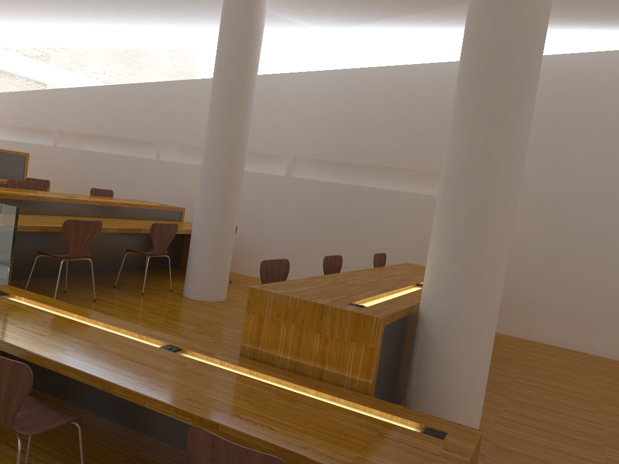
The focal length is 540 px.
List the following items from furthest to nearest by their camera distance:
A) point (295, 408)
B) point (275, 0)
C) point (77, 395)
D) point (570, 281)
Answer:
point (275, 0) → point (570, 281) → point (77, 395) → point (295, 408)

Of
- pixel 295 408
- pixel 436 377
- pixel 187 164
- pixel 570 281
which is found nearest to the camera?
pixel 295 408

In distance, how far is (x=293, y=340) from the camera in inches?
109

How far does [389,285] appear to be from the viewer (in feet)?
12.2

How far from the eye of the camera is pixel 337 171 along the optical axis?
6.87 meters

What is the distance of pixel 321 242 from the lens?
671 centimetres

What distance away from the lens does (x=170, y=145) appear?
26.3 ft

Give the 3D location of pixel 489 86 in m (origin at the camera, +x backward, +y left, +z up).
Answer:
(-2.77, -0.93, 0.75)

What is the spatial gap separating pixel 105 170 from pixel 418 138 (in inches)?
193

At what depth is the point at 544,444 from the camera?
2.88 metres

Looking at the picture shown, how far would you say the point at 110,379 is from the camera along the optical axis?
2289mm

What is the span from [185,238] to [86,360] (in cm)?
458

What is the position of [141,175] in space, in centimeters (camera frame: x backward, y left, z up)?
(-800, 250, 84)

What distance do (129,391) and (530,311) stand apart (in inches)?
182

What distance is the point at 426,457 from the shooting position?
1.99 metres

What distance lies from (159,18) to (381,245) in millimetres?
4336

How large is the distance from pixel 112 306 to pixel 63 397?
113 centimetres

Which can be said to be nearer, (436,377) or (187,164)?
(436,377)

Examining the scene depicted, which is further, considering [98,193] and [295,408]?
[98,193]

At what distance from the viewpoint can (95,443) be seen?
2.93 m

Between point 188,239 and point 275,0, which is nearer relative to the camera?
point 275,0

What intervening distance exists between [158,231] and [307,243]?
7.26 ft

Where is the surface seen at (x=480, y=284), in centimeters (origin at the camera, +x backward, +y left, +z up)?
(-281, -90, -27)
